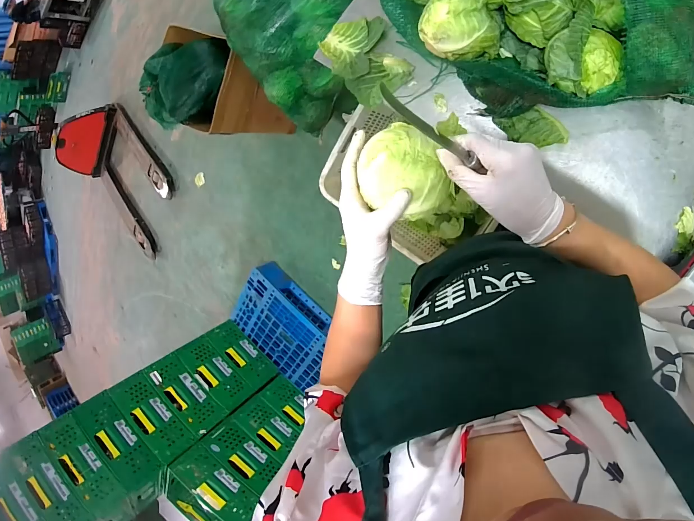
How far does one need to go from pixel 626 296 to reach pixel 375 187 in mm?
255

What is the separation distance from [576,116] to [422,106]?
281mm

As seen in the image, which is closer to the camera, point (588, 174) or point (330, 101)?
point (588, 174)

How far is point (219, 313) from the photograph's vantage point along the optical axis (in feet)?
6.608

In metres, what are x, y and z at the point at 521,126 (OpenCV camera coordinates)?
(0.290, -0.229, 0.500)

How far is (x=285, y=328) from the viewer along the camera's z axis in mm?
1686

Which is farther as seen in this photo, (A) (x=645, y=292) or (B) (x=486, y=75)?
(B) (x=486, y=75)

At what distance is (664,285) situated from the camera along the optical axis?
0.247 meters

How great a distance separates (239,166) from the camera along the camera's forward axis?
1.688m

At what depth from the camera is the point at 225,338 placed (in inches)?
65.94

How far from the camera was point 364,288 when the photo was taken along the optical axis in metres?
0.392

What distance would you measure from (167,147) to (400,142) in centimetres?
210.0

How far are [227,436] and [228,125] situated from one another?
4.065 ft

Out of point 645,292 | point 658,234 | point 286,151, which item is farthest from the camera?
point 286,151

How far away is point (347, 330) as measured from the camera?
1.352 ft

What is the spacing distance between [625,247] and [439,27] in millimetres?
405

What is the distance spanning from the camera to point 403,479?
0.643 feet

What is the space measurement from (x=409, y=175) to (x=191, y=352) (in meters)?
1.525

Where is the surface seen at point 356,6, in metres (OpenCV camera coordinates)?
(-0.007, -0.521, 0.579)

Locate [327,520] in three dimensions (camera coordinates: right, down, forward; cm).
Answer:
(-2.5, 18.7, 19.8)

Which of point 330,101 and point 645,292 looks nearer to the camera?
point 645,292

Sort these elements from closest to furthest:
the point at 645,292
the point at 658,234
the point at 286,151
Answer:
the point at 645,292 < the point at 658,234 < the point at 286,151

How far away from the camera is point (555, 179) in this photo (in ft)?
1.657
